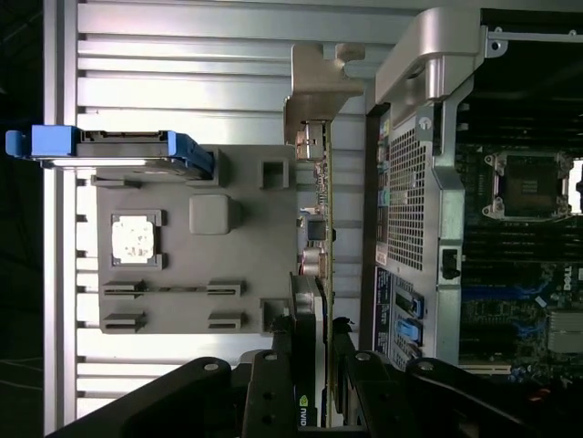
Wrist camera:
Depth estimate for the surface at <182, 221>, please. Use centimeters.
I'd estimate 39.3cm.

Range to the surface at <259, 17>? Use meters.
Close to 0.393m.

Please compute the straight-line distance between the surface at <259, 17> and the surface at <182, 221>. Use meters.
It comes to 0.239m.

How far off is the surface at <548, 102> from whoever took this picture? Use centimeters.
Estimated at 38.2cm.

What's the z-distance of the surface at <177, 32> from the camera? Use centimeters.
Close to 39.3cm.

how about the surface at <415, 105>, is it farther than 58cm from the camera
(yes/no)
No

